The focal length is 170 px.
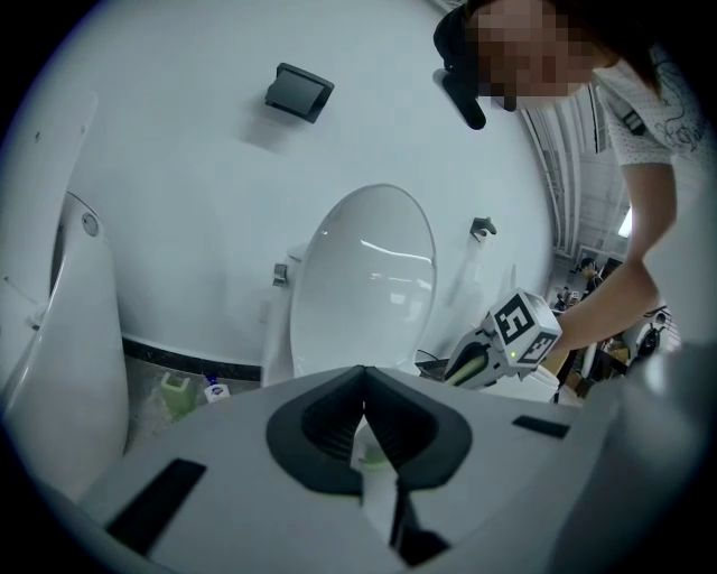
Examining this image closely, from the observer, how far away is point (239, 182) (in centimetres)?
38.1

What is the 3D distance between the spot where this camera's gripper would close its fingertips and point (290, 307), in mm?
204

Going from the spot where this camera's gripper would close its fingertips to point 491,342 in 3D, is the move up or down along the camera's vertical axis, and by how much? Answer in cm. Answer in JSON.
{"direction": "down", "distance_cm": 3.7}

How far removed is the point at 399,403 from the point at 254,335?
640 millimetres

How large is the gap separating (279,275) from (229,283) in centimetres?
32.4

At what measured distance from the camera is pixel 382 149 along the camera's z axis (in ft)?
1.711

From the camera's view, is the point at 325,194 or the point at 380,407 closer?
the point at 380,407

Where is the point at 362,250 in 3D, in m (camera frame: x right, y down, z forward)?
(0.003, -0.070, 0.325)

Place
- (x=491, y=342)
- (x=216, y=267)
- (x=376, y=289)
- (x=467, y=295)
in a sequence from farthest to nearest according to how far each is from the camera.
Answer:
1. (x=467, y=295)
2. (x=216, y=267)
3. (x=376, y=289)
4. (x=491, y=342)

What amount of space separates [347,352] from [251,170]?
0.559 metres

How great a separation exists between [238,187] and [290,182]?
15.7 cm

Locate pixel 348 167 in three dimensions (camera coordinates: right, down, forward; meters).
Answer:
(-0.039, -0.399, 0.500)

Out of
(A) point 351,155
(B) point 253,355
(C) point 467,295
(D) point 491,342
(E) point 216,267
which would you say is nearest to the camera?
(D) point 491,342

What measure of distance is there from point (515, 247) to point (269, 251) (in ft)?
6.607

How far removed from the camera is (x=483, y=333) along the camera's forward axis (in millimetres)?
244

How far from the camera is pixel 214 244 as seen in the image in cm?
40.7

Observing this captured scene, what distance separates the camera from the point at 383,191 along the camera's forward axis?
12.83 inches

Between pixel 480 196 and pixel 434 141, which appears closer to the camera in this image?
pixel 434 141

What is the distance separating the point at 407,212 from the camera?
1.201ft

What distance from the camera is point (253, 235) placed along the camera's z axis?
45.1cm

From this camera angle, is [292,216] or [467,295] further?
[467,295]

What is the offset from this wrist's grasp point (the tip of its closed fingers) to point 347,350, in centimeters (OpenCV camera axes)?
(-3.5, 8.3, 23.6)

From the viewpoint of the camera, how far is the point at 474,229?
865mm

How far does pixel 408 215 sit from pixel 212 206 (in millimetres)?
543

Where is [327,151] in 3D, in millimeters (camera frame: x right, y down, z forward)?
(-106, -431, 454)

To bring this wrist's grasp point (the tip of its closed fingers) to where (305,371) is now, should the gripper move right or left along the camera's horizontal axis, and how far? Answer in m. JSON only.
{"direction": "left", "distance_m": 0.106}

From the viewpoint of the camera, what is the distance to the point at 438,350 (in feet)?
3.802
